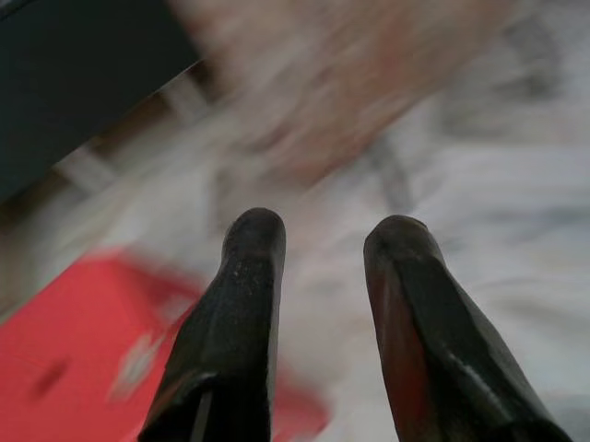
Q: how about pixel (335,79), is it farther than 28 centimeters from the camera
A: yes
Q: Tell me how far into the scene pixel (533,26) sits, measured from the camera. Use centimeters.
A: About 98 centimeters.
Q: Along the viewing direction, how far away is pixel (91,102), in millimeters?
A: Pixel (91,102) sits about 975 millimeters away.
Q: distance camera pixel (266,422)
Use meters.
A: Pixel (266,422) sits about 0.06 meters away.
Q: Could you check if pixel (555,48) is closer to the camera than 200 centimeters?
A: yes
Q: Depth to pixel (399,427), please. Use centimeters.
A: Estimated at 7 centimeters.
